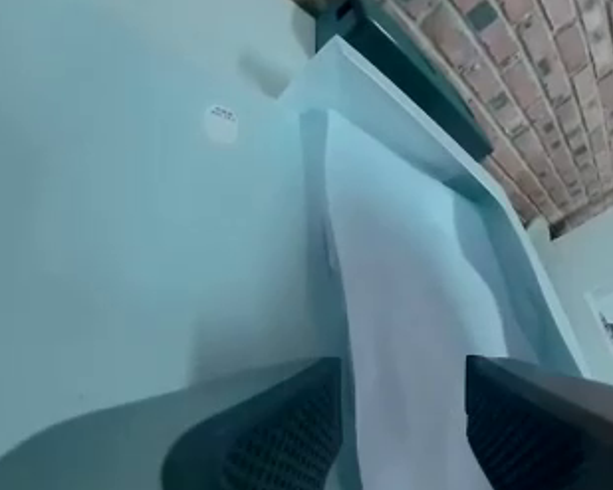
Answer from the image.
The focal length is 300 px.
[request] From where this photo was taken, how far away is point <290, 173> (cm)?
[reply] 16.8
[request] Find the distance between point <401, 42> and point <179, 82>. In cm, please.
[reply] 21.8
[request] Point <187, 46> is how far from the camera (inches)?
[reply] 6.5
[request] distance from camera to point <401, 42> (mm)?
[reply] 249
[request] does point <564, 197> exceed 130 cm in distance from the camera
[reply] no
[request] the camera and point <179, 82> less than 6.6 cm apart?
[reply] no
